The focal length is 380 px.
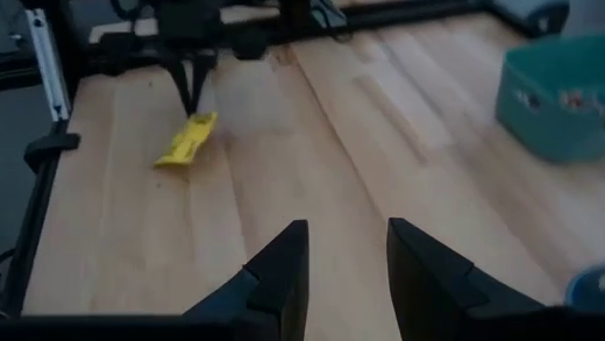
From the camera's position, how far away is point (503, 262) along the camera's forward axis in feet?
1.113

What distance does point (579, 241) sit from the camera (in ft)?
1.156

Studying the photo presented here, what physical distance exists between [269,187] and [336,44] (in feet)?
1.096

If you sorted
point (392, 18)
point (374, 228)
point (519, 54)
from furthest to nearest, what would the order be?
point (392, 18) > point (519, 54) > point (374, 228)

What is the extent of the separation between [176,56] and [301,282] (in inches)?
16.29

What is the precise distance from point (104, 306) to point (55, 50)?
385mm

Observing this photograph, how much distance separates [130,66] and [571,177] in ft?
2.051

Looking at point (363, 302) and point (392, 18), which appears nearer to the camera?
point (363, 302)

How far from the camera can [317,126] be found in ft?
1.595

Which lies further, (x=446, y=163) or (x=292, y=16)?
(x=292, y=16)

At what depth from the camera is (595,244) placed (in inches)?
13.73

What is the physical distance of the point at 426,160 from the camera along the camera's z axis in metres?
0.436

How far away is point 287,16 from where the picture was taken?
24.89 inches

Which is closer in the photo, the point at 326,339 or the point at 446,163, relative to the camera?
the point at 326,339

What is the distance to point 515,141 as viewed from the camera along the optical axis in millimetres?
454

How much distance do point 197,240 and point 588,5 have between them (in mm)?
3337

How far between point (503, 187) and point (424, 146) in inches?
3.87

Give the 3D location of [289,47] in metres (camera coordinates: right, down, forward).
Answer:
(-0.023, -0.208, 0.638)

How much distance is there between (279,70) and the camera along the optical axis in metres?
0.584

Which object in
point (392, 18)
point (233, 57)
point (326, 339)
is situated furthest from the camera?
point (392, 18)

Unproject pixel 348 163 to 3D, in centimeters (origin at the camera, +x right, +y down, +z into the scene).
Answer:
(5.3, -0.8, 43.6)

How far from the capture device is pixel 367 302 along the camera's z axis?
31.8cm

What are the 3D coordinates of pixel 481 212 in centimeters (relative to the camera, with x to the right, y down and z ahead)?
(18.1, 4.2, 38.1)
